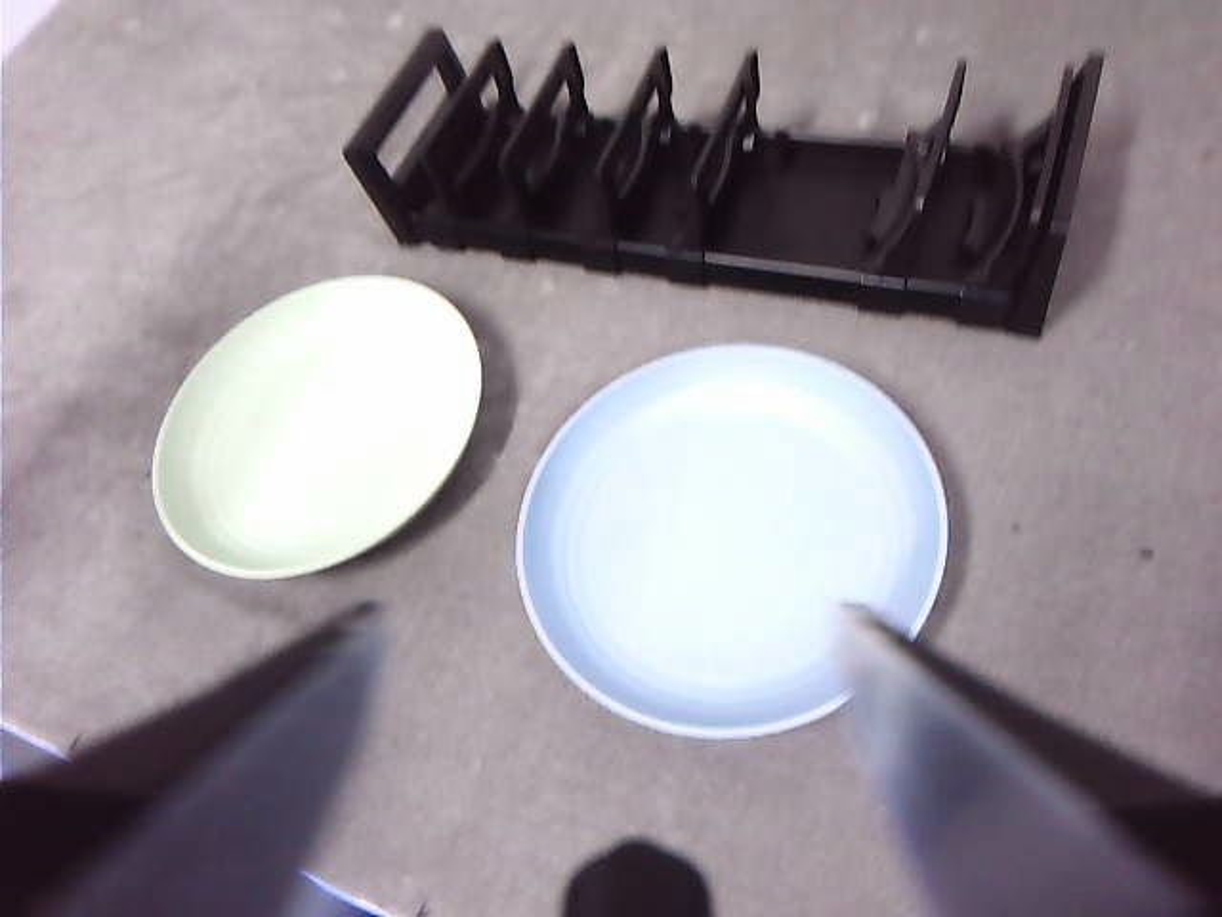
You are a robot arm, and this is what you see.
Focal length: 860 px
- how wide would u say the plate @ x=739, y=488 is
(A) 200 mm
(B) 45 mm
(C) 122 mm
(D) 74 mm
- A
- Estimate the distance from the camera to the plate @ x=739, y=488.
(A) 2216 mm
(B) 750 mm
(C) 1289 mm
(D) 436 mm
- D
